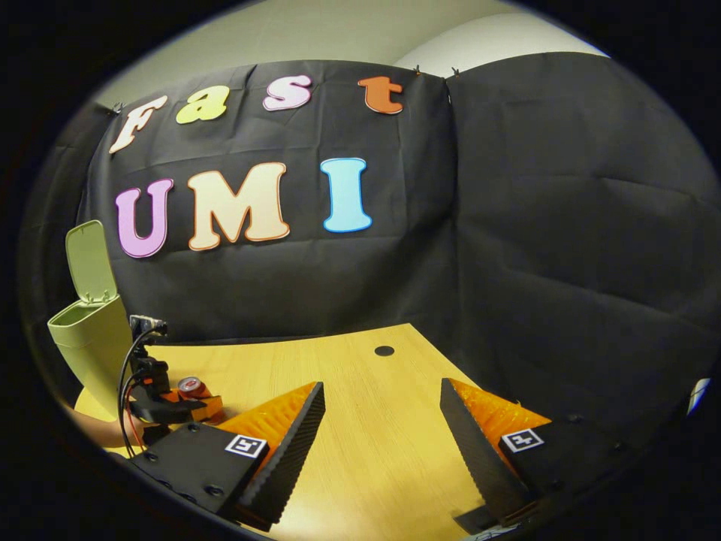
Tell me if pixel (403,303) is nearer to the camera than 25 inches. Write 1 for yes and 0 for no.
0
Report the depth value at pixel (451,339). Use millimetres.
1060 millimetres
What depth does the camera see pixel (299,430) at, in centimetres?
8.6 centimetres
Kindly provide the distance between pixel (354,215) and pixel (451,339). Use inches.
29.8 inches
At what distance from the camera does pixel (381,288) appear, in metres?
0.940 metres
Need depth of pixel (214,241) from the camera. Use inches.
28.8 inches
